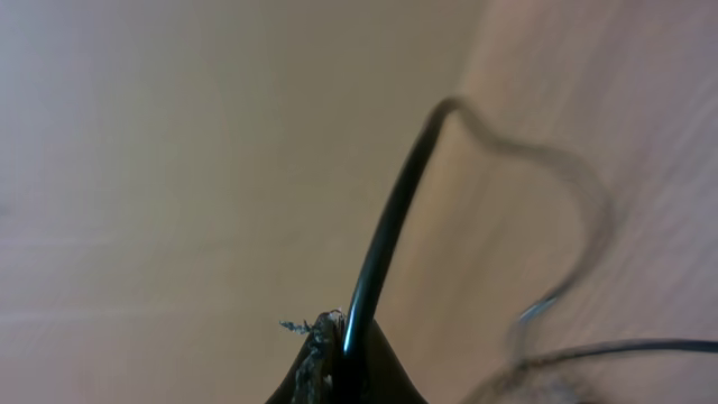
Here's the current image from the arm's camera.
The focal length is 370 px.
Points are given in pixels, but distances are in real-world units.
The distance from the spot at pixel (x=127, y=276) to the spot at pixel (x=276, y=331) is 0.264 m.
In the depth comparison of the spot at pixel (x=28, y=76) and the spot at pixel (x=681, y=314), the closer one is the spot at pixel (x=681, y=314).
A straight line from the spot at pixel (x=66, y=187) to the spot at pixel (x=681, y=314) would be 0.557 m long.
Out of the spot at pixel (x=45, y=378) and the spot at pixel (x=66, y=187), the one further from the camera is the spot at pixel (x=45, y=378).
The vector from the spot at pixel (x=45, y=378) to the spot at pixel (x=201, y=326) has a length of 0.252 m.
